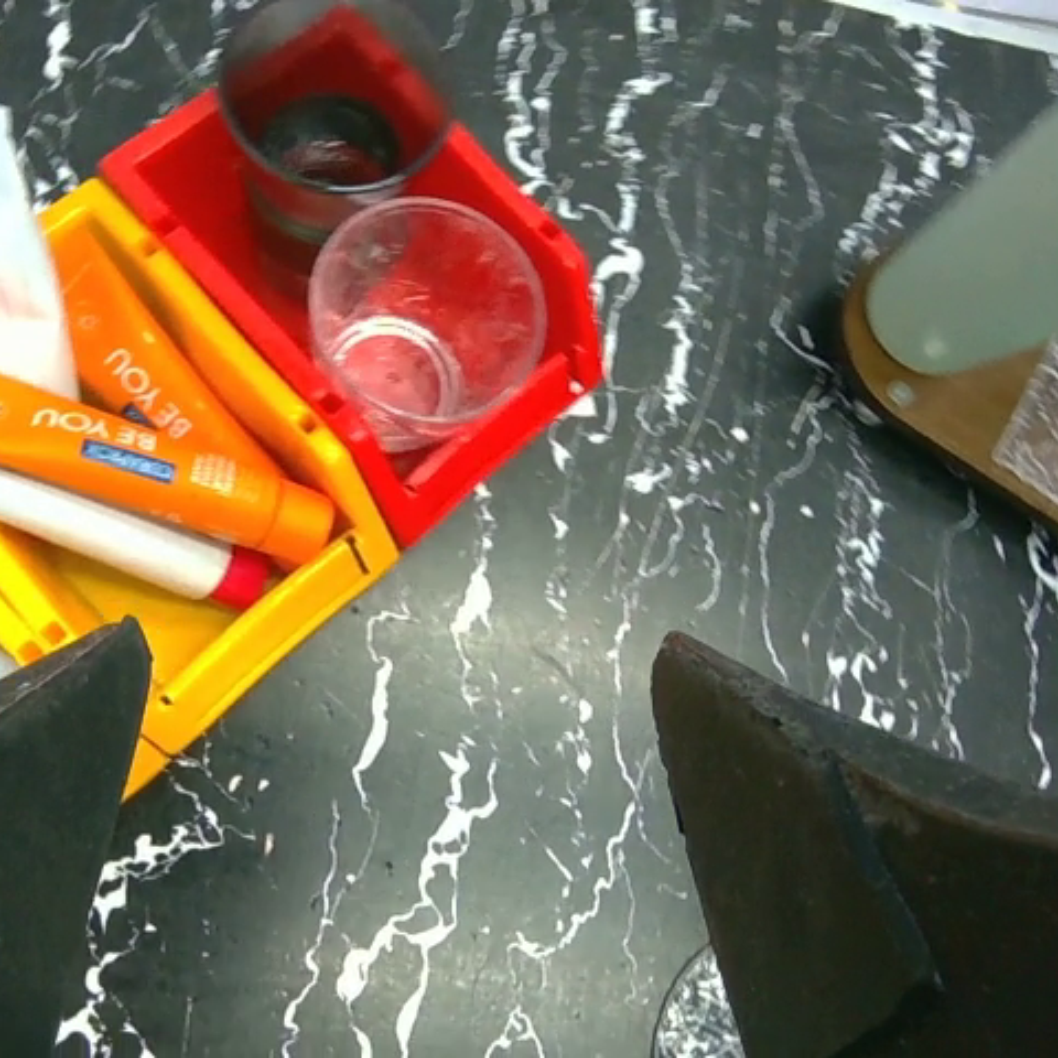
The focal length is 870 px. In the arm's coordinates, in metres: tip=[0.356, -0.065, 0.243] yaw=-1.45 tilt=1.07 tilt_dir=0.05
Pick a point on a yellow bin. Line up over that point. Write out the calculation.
Yellow bin: pixel (212, 651)
Where the gripper would land: (327, 681)
Error right in the picture: about -0.045 m
Error up in the picture: about 0.009 m
Picture right, in the arm's axes = (cos(yaw), sin(yaw)) = (cos(-1.45), sin(-1.45)) = (0.121, -0.993)
Picture up, in the arm's axes = (-sin(yaw), cos(yaw)) = (0.993, 0.121)
Move = error right * picture right + error up * picture up = -0.045 * (0.121, -0.993) + 0.009 * (0.993, 0.121) = (0.003, 0.046) m
New position = tip + move = (0.356, -0.065) + (0.003, 0.046) = (0.359, -0.019) m
Length of the move = sqrt(0.003^2 + 0.046^2) = 0.046 m
Lined up to begin with (within 0.02 m)? 0.046 >= 0.02, so no
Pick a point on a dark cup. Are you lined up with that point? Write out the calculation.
Dark cup: pixel (336, 109)
Where the gripper would land: (327, 681)
Error right in the picture: about -0.006 m
Error up in the picture: about 0.221 m
Picture right, in the arm's axes = (cos(yaw), sin(yaw)) = (cos(-1.45), sin(-1.45)) = (0.121, -0.993)
Picture up, in the arm's axes = (-sin(yaw), cos(yaw)) = (0.993, 0.121)
Move = error right * picture right + error up * picture up = -0.006 * (0.121, -0.993) + 0.221 * (0.993, 0.121) = (0.219, 0.033) m
New position = tip + move = (0.356, -0.065) + (0.219, 0.033) = (0.575, -0.032) m
Length of the move = sqrt(0.219^2 + 0.033^2) = 0.221 m
Lined up (within 0.02 m)? 0.221 >= 0.02, so no
